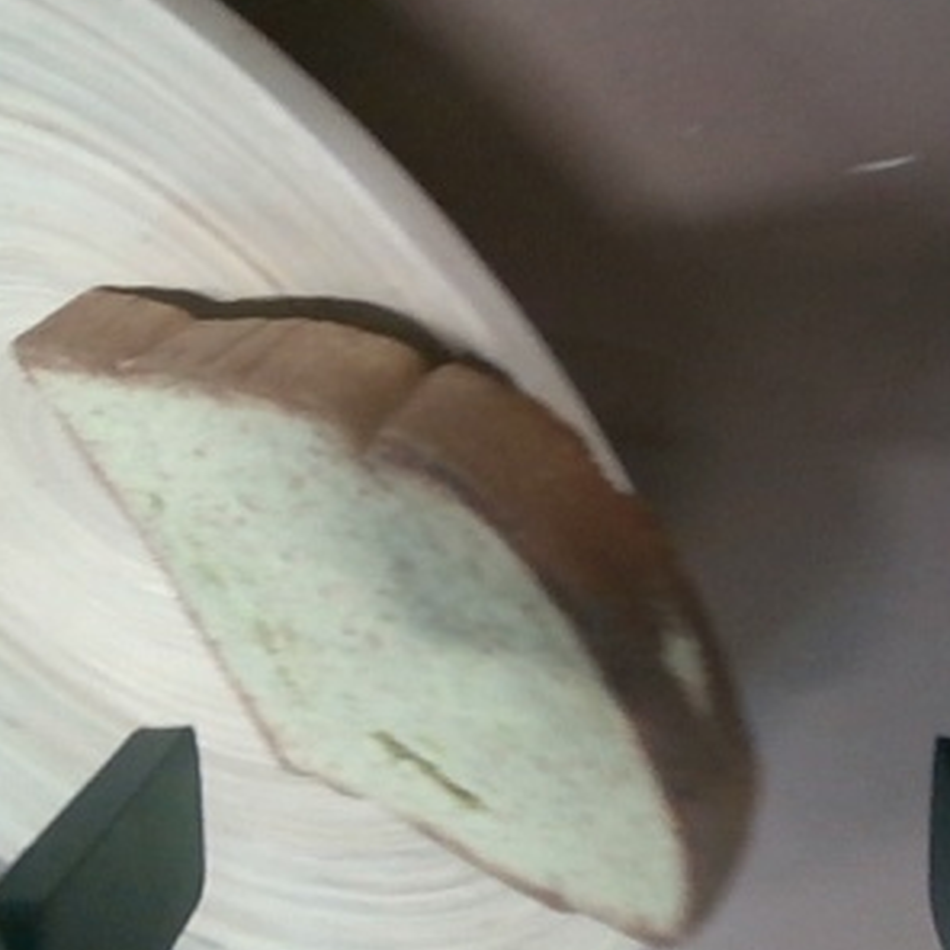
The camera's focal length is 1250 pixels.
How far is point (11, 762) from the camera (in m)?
0.35
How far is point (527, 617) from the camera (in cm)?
17.5
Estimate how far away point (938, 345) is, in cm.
19.4
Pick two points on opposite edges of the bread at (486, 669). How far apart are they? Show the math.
Real span ≈ 12.6 cm
Opposite edges: (250, 308), (665, 941)
Span in the image = √((665 - 250)² + (941 - 308)²) = 757 px
